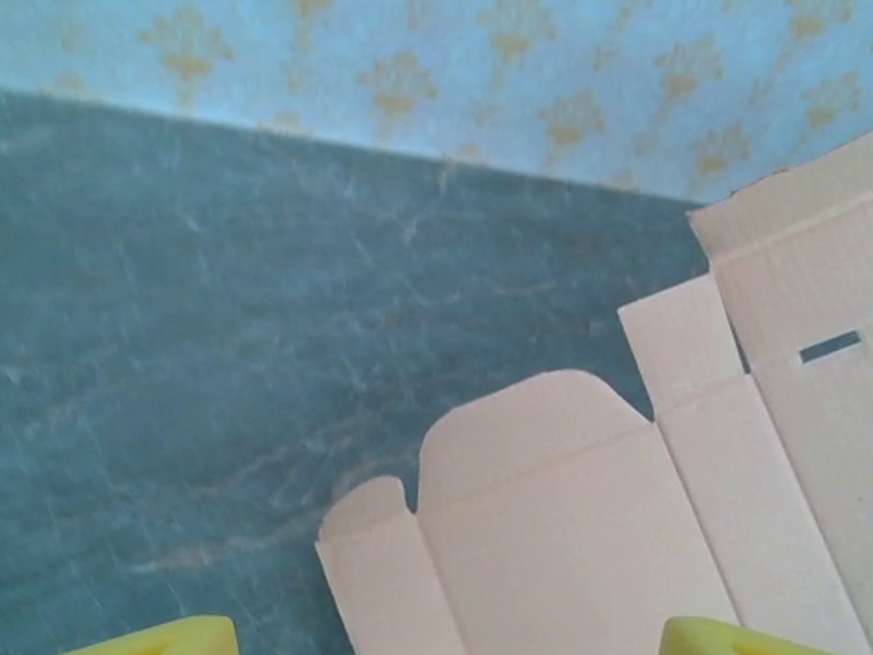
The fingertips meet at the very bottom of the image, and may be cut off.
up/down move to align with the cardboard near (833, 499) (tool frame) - 78mm down
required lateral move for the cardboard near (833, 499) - Right
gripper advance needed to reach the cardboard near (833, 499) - 147mm
